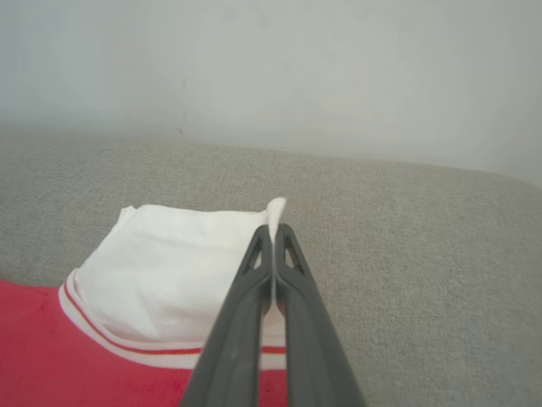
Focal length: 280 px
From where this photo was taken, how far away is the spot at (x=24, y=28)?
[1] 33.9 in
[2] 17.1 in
[2] 17.1 in
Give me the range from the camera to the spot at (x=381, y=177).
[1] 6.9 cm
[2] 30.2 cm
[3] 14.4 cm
[2] 30.2 cm
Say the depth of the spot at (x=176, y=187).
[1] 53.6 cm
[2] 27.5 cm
[2] 27.5 cm
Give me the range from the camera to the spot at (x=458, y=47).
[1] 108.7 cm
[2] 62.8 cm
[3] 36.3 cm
[3] 36.3 cm
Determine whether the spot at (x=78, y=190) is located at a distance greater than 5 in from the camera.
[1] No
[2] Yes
[2] Yes
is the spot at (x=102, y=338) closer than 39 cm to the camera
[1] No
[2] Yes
[2] Yes
